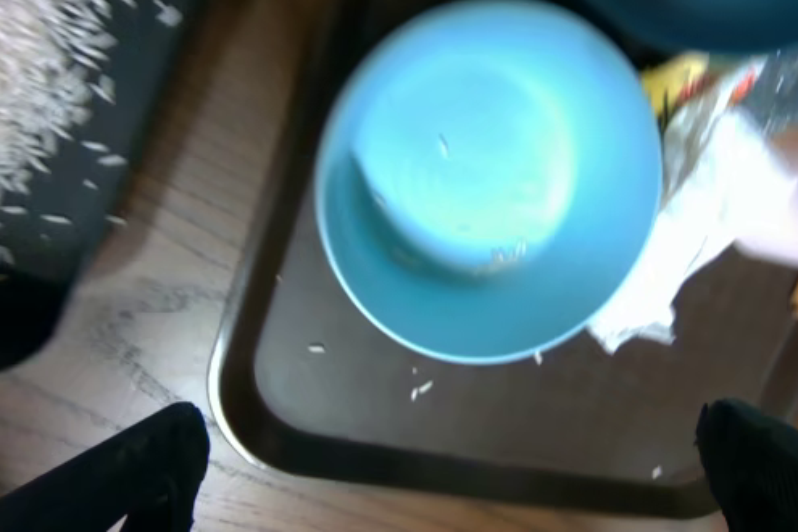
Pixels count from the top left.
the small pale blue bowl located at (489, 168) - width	11.9 centimeters
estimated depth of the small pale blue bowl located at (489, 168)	21.5 centimeters
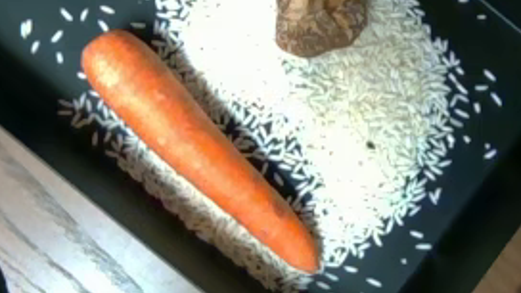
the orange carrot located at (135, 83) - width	2.4 centimeters
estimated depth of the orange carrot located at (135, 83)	25.5 centimeters
